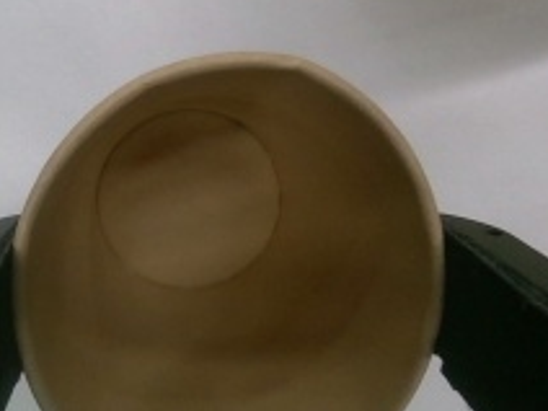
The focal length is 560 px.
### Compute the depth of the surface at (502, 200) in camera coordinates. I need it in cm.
27.5

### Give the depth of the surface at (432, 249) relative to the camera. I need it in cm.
9.0

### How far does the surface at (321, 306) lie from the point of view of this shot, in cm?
12.1

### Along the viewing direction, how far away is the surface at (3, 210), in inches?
8.5

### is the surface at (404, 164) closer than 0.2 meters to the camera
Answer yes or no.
yes

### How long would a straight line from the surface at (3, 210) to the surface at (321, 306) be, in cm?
15.4

